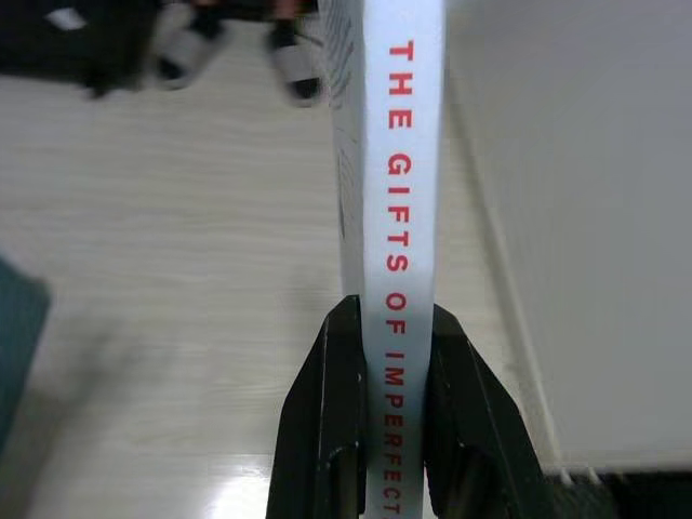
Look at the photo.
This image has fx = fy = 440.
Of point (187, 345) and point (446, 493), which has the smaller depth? Point (446, 493)
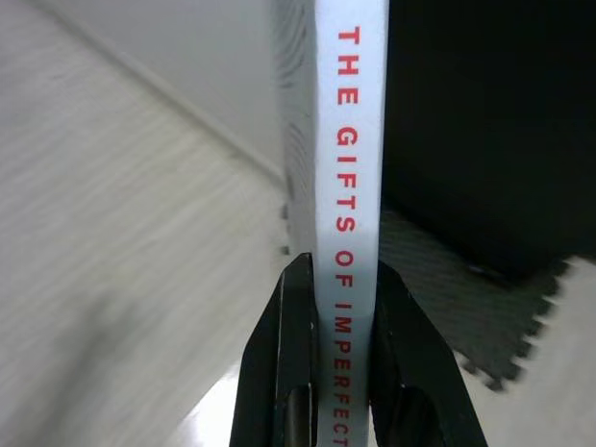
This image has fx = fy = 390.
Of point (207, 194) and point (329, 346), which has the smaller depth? Point (329, 346)
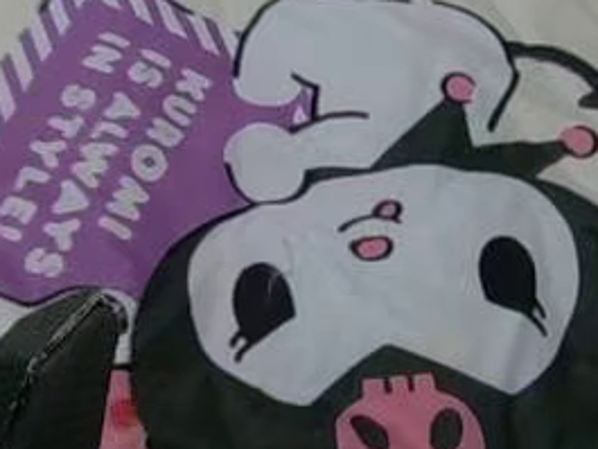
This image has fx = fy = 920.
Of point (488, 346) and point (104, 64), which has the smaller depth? Point (488, 346)
